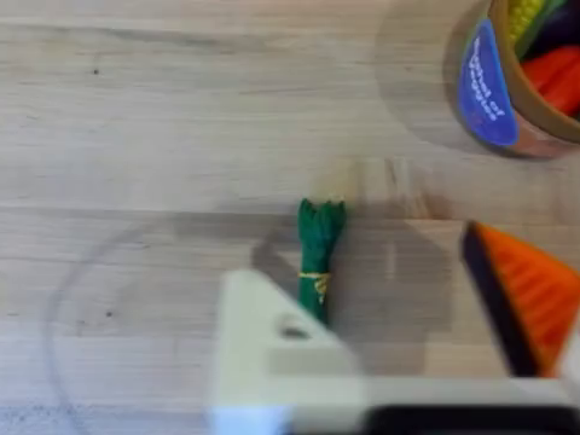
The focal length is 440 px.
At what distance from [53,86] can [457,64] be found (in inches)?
12.04

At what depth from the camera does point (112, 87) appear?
33.1 cm

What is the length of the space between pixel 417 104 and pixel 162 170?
199 millimetres

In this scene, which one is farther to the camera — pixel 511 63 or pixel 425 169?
pixel 425 169

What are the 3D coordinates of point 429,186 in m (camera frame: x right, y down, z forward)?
(0.105, -0.023, 0.331)

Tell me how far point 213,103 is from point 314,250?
0.136 metres

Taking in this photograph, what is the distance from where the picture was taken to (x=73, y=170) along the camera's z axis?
1.064 ft

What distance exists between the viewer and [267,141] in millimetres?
331

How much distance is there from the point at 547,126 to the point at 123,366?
0.317 meters

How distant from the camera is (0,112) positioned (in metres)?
0.327

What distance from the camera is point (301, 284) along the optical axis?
0.298 metres

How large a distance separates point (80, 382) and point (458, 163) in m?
0.319

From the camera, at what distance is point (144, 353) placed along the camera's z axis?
0.315m

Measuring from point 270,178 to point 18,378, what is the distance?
0.228m

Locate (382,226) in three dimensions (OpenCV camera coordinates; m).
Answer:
(0.069, 0.007, 0.328)

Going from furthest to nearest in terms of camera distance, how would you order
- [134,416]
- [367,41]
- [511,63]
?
[367,41] → [134,416] → [511,63]

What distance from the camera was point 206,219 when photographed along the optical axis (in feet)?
1.064

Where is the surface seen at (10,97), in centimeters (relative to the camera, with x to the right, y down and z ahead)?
(-20.7, -8.9, 32.8)

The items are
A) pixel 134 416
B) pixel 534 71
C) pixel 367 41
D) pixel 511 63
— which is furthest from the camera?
pixel 367 41

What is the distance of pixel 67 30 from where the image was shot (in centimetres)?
33.4

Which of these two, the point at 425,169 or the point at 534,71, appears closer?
the point at 534,71

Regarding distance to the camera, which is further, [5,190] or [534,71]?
[5,190]

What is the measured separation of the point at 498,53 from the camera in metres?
0.250
